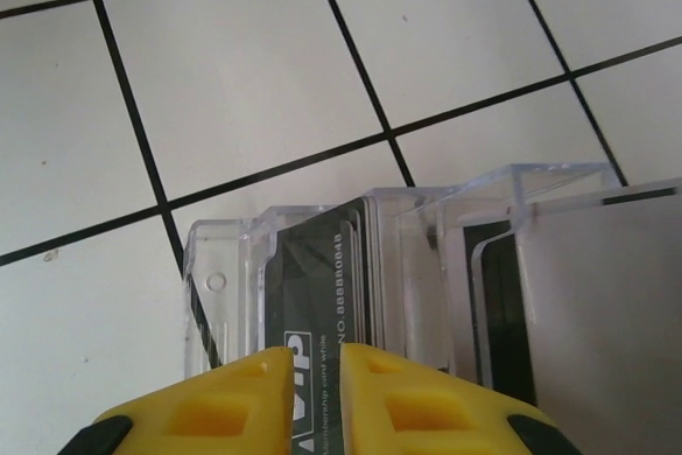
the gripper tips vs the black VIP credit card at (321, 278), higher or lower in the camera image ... lower
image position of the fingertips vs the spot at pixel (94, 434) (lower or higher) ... higher
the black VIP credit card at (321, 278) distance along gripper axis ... 3.1 cm
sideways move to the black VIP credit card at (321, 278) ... right 0.1 cm
